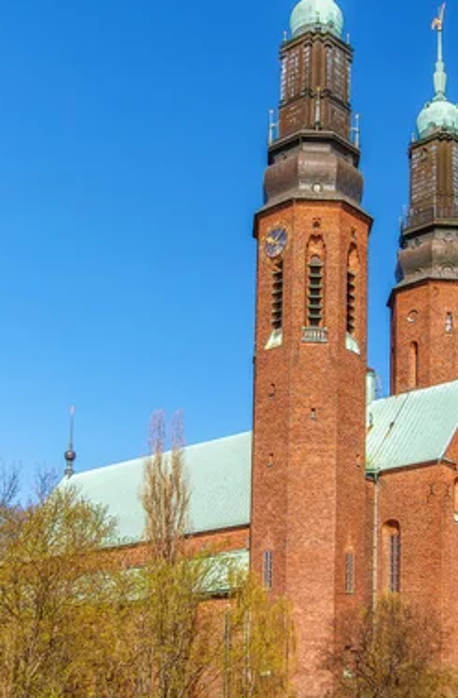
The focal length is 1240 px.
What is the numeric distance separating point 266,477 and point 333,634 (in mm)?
5924

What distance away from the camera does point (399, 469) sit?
4394cm

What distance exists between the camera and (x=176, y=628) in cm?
3959

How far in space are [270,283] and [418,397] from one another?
7.55 meters

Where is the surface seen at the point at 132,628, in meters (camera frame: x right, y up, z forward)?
(-3.04, -8.78, 39.41)

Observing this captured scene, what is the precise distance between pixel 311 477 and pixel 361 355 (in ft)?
17.5

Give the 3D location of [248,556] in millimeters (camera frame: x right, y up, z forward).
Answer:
(686, -7279, 43796)

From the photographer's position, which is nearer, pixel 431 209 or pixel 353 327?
pixel 353 327

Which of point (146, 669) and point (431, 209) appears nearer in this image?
point (146, 669)

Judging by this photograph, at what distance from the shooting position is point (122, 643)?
3905 cm

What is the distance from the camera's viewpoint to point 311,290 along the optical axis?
146ft

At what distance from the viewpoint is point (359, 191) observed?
46169 mm

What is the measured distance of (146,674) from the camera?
1520 inches

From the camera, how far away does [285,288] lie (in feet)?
147

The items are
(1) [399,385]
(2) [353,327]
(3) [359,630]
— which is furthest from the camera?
(1) [399,385]

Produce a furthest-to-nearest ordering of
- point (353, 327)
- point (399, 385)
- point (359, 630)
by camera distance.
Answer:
1. point (399, 385)
2. point (353, 327)
3. point (359, 630)

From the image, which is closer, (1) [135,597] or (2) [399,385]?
(1) [135,597]

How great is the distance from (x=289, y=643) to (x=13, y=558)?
32.4 feet

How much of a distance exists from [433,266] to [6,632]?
29561 mm

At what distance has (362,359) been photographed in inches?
1754

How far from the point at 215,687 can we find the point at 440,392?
14381mm

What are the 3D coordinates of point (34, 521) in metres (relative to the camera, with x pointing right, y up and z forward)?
(-5.53, -4.90, 35.64)

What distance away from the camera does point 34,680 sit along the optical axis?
3034 cm
